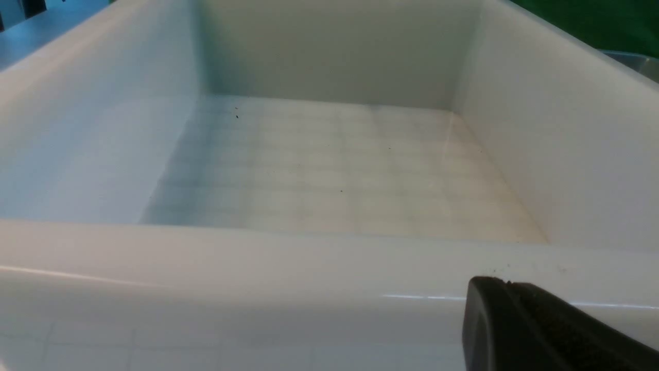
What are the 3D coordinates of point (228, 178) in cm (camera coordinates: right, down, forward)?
(-9.3, -1.1, 41.9)

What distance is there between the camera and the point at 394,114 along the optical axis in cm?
57.7

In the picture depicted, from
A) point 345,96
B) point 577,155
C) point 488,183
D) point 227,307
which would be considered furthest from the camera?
point 345,96

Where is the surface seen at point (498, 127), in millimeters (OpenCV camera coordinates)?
(173, -66, 485)

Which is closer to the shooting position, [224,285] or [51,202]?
[224,285]

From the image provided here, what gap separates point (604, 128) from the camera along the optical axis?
12.90 inches

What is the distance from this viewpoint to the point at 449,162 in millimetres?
485

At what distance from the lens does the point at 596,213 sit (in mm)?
328

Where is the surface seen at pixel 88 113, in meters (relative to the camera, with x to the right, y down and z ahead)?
(-0.143, -0.046, 0.275)

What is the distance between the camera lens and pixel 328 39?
54.9 centimetres

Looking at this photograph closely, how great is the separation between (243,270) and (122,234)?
0.039 meters

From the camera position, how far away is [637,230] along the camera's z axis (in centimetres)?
28.8

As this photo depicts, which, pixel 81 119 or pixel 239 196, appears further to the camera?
pixel 239 196

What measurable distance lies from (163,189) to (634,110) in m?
0.354

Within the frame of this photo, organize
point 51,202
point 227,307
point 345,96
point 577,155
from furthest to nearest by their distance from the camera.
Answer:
point 345,96, point 577,155, point 51,202, point 227,307

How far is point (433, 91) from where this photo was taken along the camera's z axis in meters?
0.588

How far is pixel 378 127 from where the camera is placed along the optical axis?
0.541 m

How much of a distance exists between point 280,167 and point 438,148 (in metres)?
0.181

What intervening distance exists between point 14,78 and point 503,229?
1.162 ft

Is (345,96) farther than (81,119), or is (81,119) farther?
(345,96)

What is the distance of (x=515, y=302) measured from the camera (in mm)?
100

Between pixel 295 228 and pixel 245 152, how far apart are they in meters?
0.126

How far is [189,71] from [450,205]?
31.2cm
